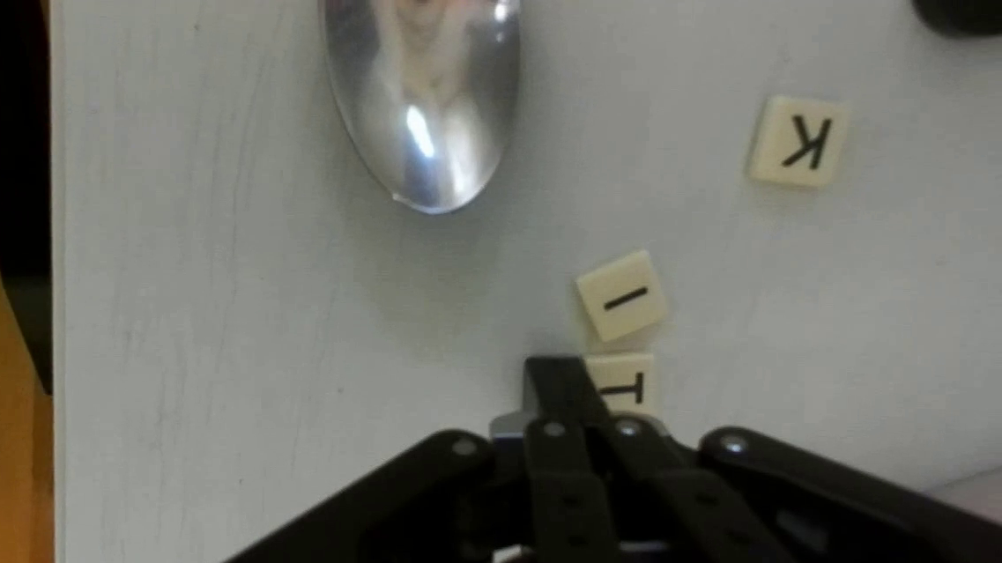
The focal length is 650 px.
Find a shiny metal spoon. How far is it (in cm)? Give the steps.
Pixel: (424, 54)
Edges: (338, 107), (514, 107)
Size in the image = 514 - 338 = 176 px
True size ≈ 3.5 cm
Depth = focal length * true size / size in the image = 650 * 3.5 / 176 = 12.9 cm
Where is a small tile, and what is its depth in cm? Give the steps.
Pixel: (804, 124)
Edges: (757, 135), (843, 147)
Size in the image = sqrt((843 - 757)^2 + (147 - 135)^2) = 87 px
True size ≈ 2.0 cm
Depth = focal length * true size / size in the image = 650 * 2.0 / 87 = 14.9 cm
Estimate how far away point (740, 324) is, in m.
0.165
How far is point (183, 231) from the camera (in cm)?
15.3
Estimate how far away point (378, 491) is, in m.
0.107
